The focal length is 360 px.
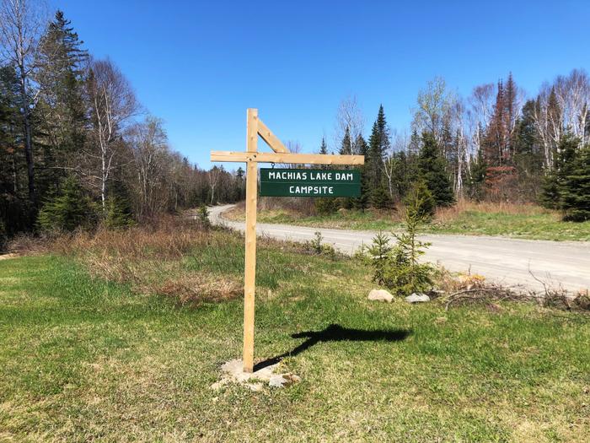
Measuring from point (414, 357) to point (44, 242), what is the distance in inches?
643

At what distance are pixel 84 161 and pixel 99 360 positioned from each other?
976 inches

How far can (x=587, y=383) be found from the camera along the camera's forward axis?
3426mm

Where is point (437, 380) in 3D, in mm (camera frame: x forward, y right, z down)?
(3576, 1403, 1556)

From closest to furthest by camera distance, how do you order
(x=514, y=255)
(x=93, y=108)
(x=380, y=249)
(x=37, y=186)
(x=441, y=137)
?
(x=380, y=249), (x=514, y=255), (x=37, y=186), (x=93, y=108), (x=441, y=137)

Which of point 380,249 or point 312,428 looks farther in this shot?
point 380,249

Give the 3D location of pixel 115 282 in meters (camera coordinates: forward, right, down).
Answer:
(7.74, -3.81, 1.29)

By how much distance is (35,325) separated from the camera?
5.20 metres

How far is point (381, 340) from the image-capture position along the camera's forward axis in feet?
15.3

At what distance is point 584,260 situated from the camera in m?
10.1

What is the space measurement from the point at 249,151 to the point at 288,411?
7.89 feet

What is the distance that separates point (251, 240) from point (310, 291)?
3.68 meters

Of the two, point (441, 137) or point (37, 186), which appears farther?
point (441, 137)

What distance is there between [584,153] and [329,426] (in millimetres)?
21863

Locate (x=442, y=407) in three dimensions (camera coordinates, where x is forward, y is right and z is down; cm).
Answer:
(308, 124, 158)

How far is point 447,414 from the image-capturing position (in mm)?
2973

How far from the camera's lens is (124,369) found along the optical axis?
3.85 m

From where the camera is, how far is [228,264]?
942cm

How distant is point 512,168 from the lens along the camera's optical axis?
37438mm

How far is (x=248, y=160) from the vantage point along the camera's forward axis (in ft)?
11.9

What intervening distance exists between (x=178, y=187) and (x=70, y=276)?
4764cm

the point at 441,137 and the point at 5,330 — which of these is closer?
the point at 5,330

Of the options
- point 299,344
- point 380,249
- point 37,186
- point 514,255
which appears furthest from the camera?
point 37,186
